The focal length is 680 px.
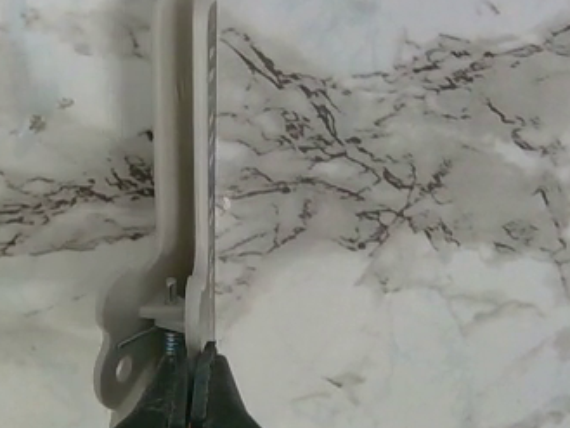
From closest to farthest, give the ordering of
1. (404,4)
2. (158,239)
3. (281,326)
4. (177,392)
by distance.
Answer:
(177,392) → (158,239) → (404,4) → (281,326)

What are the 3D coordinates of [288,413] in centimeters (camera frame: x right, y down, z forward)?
(0.1, 6.4, 21.5)

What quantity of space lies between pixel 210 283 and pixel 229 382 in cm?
4.6

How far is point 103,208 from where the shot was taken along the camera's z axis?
0.167 meters

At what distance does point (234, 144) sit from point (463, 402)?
0.134m

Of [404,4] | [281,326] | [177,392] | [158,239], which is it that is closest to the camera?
[177,392]

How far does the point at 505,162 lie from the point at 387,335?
0.208ft

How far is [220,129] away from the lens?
17.2 cm

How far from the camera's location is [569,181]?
22.4 centimetres

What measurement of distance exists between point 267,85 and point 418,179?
55 mm

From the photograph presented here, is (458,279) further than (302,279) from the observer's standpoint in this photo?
Yes

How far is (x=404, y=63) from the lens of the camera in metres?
0.186

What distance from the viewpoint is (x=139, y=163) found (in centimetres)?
16.7

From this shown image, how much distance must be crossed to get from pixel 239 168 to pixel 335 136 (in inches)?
1.08

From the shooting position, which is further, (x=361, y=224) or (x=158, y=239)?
(x=361, y=224)

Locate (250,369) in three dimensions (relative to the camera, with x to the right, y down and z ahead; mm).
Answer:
(-11, 47, 202)

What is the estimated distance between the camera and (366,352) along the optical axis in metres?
0.218

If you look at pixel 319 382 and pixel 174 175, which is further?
pixel 319 382

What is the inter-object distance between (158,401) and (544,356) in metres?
0.184

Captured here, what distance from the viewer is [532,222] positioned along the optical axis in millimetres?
225

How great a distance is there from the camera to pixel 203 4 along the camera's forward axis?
0.154 metres

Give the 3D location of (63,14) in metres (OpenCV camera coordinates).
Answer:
(-0.048, -0.043, 0.149)

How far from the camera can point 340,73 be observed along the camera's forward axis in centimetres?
18.0
